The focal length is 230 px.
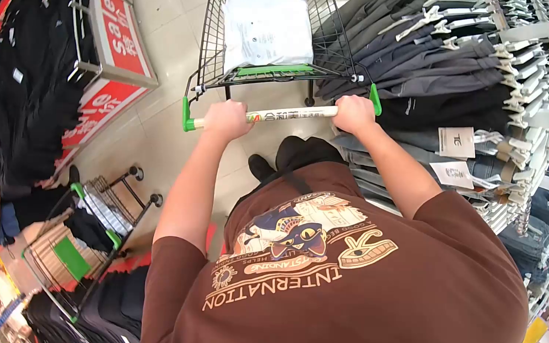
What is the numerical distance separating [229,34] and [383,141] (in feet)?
2.501

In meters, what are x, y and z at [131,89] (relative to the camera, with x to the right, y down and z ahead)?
(-0.795, -0.430, 1.003)

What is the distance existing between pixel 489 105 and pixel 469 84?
65mm

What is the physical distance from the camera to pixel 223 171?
4.579ft

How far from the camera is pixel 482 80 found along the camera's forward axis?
0.282 meters

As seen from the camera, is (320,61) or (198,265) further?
(320,61)

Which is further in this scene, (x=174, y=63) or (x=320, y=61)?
(x=174, y=63)

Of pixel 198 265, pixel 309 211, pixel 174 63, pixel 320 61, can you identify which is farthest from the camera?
pixel 174 63

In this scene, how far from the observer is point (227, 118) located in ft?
1.578

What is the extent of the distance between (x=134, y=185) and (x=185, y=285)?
133.4 cm

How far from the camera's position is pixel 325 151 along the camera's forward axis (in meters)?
0.674

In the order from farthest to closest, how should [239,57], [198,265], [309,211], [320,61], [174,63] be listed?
1. [174,63]
2. [320,61]
3. [239,57]
4. [309,211]
5. [198,265]

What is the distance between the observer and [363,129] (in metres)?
0.495

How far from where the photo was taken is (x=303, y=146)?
2.343ft

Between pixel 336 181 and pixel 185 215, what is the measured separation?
0.383 m

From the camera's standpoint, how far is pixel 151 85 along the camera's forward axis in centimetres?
111.1

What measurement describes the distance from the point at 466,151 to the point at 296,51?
2.586 feet

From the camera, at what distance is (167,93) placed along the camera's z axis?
137.8 cm

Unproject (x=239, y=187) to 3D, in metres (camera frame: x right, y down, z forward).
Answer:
(-0.217, 0.099, 1.401)

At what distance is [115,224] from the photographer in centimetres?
87.4

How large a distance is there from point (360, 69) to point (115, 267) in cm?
163.8

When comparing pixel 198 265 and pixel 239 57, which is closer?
pixel 198 265

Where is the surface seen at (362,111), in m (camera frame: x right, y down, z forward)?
(0.211, -0.145, 0.504)
